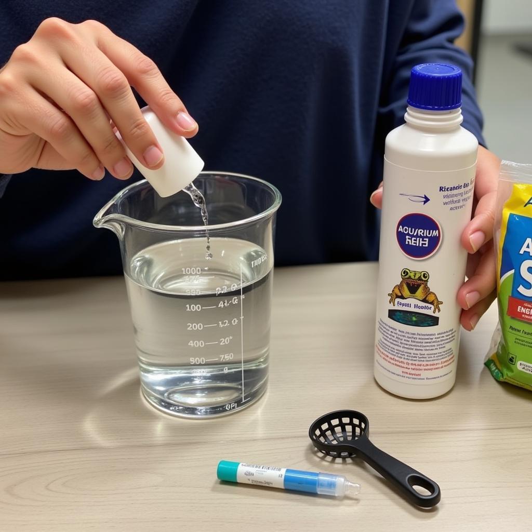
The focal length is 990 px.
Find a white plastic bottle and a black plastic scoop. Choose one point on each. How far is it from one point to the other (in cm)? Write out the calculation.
White plastic bottle: pixel (425, 237), depth ≈ 59.7 cm
Black plastic scoop: pixel (358, 444), depth ≈ 59.3 cm
Gap across the image ≈ 13.1 cm
Depth gap = 59.7 − 59.3 = 0.4 cm
Distance = √(gap across the image² + depth gap²) = √(13.1² + 0.4²) = 13.1 cm
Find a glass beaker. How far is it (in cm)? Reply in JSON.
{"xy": [198, 289], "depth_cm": 62.2}
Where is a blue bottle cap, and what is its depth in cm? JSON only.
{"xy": [435, 87], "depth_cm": 56.7}
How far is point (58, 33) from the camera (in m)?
0.587
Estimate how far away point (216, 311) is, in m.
0.619
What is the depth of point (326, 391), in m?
0.656
